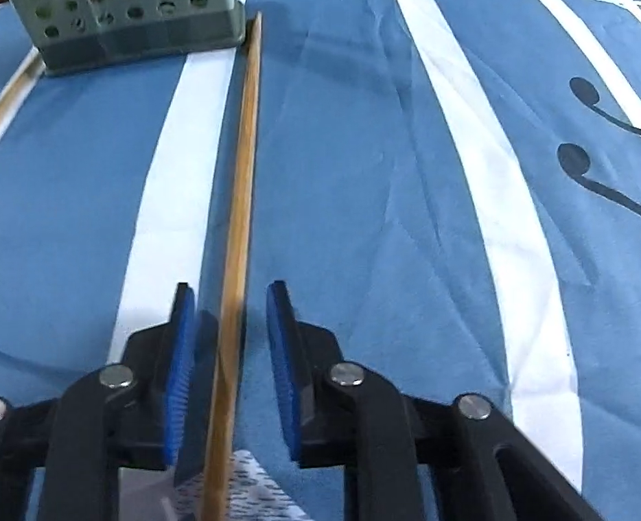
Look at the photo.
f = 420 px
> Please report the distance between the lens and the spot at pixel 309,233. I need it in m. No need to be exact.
About 0.15 meters.
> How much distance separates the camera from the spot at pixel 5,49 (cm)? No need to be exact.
Estimated at 23 centimeters.
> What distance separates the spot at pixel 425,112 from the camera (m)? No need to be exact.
It's about 0.18 meters away.
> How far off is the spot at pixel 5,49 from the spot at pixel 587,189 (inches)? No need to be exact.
approx 15 inches
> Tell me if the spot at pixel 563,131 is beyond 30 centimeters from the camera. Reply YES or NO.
NO.
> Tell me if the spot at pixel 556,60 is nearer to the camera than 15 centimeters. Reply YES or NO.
NO.
